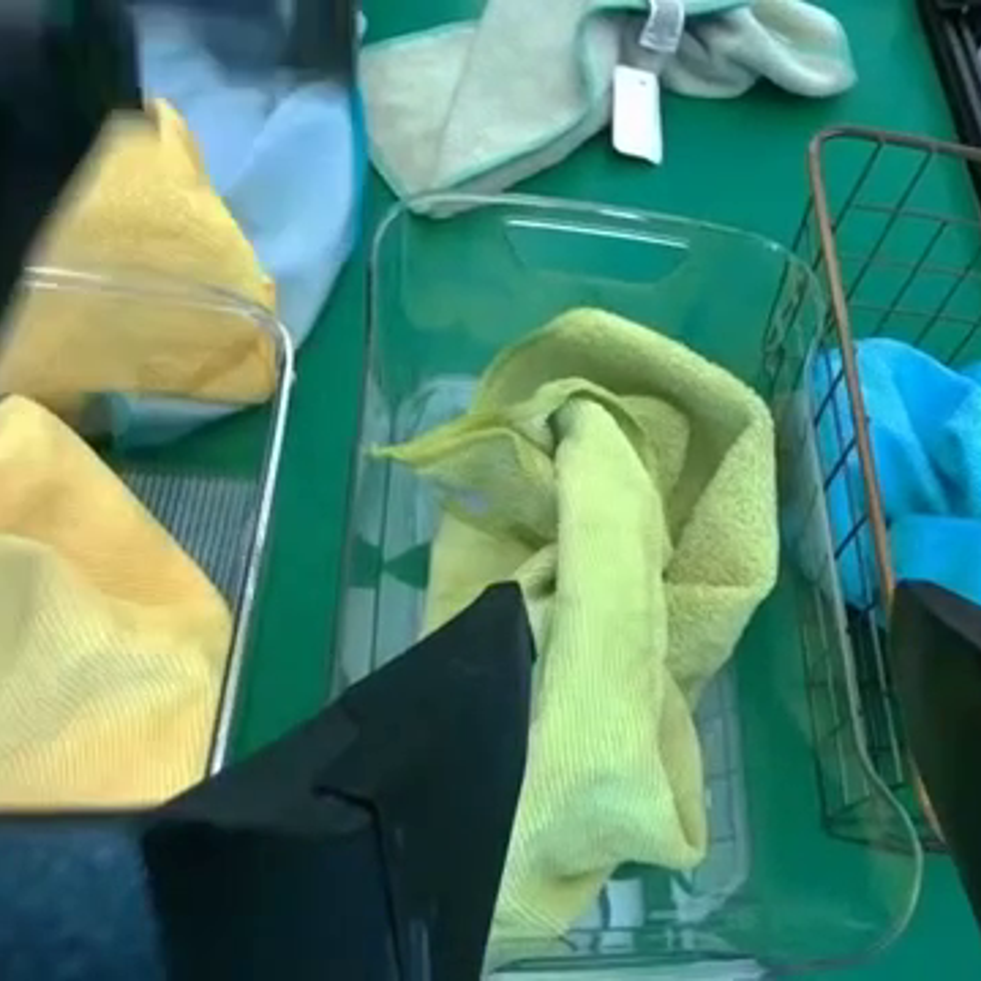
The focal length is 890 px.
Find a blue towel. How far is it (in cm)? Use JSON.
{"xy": [971, 491], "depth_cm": 36.4}
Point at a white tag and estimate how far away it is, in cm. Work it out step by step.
Position in the image: (633, 83)
Opposite edges: (636, 69), (636, 156)
Span in pixels = 156 − 69 = 87 px
Actual span ≈ 5.0 cm
Depth = focal length × actual span / span in pixels = 890 × 5.0 / 87 = 51.1 cm
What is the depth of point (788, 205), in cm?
51.6
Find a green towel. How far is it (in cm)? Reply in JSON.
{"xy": [603, 467], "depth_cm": 30.3}
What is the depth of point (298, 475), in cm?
37.8
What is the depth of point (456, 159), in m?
0.454
